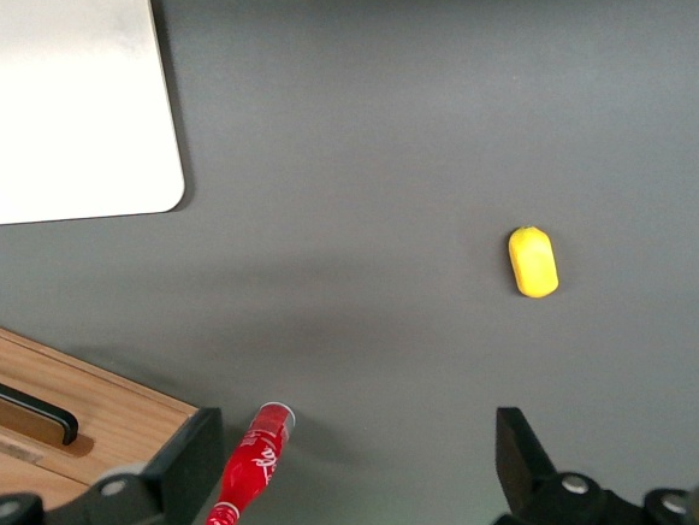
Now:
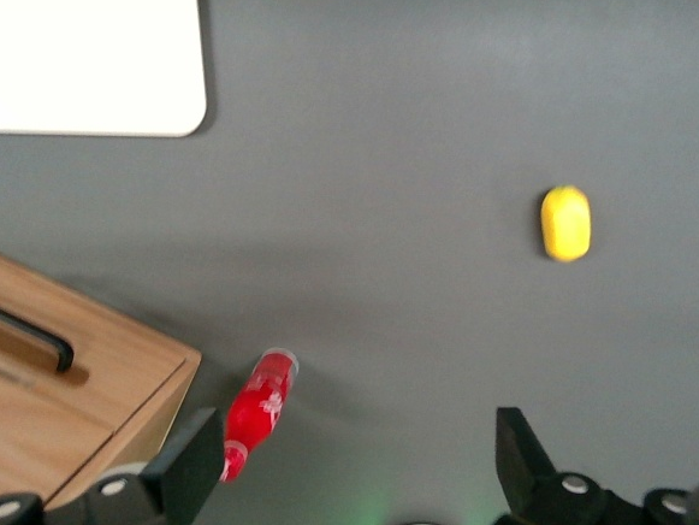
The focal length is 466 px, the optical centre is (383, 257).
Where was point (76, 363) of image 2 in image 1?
[81, 433]
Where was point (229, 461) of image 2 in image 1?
[221, 521]
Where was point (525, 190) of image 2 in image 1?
[490, 233]
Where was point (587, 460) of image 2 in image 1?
hidden
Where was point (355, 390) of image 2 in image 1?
[352, 436]
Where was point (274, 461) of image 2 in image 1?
[283, 510]
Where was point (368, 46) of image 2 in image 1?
[326, 114]
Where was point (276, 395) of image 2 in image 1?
[269, 449]
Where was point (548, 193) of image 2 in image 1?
[512, 233]
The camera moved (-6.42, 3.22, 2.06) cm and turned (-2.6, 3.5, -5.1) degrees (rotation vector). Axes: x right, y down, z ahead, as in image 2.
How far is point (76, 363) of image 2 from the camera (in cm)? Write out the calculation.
Same point in image 1: (81, 433)
Lens distortion: small
Without the rotation = (81, 433) rotated by (2.6, -3.5, 5.1) degrees = (30, 387)
Parallax in x = 30 − 76 = -46 px
Pixels from centre = 30 − 383 = -353 px
Depth = (focal length × move right − pixels from centre × move ahead) ÷ parallax = (466 × (-6.42) − (-353) × 2.06) ÷ (-46) = (-2991.72 − (-727.18)) ÷ (-46) = -2264.54 ÷ (-46) = 49.2 cm
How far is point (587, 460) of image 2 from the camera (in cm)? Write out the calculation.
Same point in image 1: hidden, so can't triangulate
Estimated depth ≈ 63.0 cm
